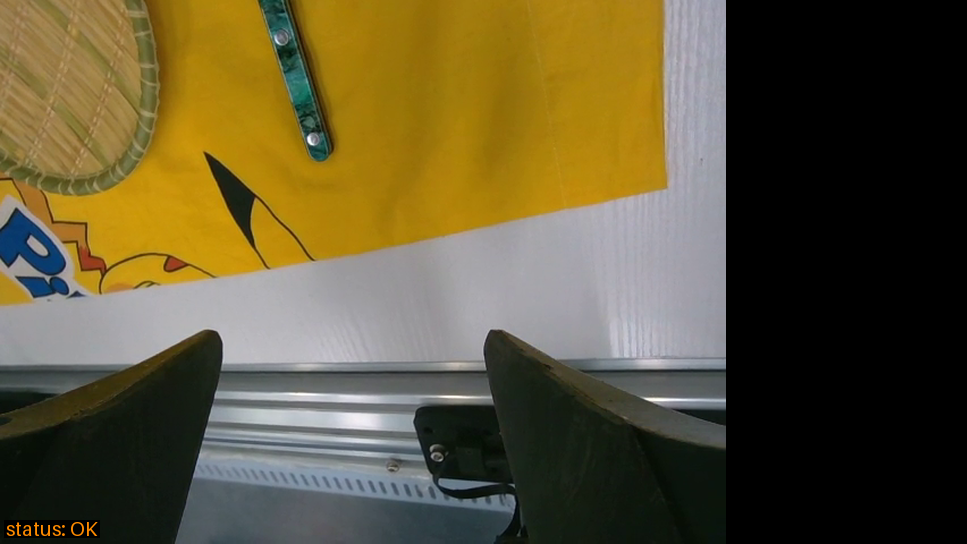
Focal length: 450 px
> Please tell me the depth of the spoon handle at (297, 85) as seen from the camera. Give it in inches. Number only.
8.0
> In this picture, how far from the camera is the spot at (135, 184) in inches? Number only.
10.5
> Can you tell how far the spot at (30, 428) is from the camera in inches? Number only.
2.7
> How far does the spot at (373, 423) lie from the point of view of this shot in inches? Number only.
13.1
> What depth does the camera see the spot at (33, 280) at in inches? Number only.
13.9
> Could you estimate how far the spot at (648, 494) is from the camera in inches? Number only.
2.6
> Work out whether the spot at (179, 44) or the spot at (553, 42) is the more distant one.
spot at (179, 44)
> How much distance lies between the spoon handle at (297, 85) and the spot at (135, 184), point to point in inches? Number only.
5.1
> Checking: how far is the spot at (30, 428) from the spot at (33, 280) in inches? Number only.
14.0
